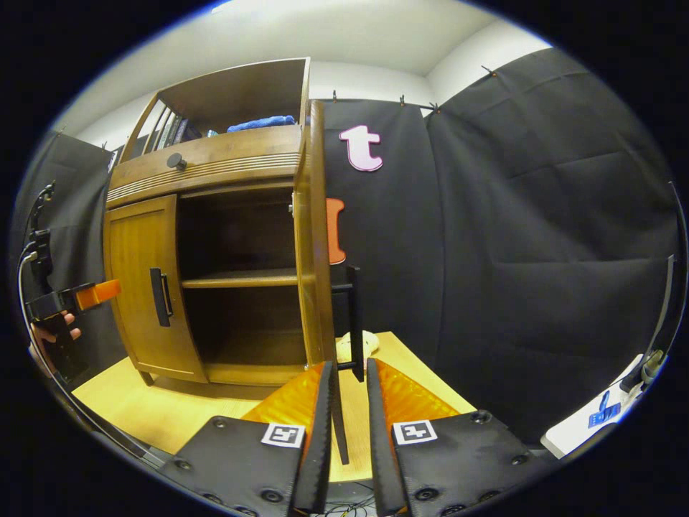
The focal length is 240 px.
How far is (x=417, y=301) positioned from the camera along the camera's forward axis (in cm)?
107.5

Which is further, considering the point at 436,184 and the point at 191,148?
the point at 436,184

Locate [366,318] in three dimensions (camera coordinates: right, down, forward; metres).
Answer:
(0.104, 0.321, 1.050)

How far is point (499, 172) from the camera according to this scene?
792 mm

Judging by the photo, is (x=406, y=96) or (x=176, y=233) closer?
(x=176, y=233)

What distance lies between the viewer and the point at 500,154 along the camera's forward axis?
766 millimetres

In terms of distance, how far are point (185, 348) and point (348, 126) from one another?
4.255 ft

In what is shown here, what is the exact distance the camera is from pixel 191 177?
41.1 cm

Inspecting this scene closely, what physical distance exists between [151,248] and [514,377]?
4.551 feet

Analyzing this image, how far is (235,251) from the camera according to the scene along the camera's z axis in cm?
80.9

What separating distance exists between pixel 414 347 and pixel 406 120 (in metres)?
1.459

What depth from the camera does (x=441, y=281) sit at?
3.575 ft

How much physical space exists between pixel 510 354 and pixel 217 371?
1132mm

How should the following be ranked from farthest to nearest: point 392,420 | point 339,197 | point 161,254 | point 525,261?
point 339,197
point 525,261
point 161,254
point 392,420

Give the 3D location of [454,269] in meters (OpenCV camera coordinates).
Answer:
(0.550, 0.060, 1.055)

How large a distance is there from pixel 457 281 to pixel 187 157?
3.937ft

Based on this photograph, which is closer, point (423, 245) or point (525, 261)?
point (525, 261)

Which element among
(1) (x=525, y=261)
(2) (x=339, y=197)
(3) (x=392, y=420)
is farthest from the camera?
(2) (x=339, y=197)

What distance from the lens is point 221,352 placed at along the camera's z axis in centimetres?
65.4

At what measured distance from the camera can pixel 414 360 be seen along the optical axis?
69.7 cm

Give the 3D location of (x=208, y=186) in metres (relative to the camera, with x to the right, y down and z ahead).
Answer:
(-0.302, -0.185, 0.426)

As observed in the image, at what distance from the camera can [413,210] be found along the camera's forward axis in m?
1.077

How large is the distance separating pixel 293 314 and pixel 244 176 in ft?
2.125
